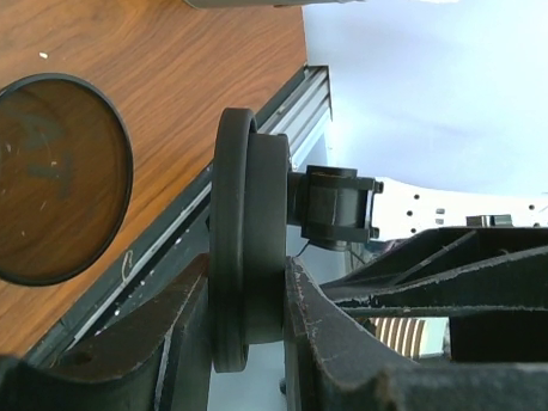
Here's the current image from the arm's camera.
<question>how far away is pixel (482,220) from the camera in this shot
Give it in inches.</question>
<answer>17.7in</answer>
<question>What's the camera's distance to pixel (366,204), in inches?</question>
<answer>18.6in</answer>
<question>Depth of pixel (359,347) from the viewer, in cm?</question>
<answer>7.5cm</answer>
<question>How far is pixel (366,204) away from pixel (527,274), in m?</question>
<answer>0.335m</answer>
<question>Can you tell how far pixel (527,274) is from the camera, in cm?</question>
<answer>13.9cm</answer>
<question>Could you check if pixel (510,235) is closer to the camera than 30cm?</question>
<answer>yes</answer>
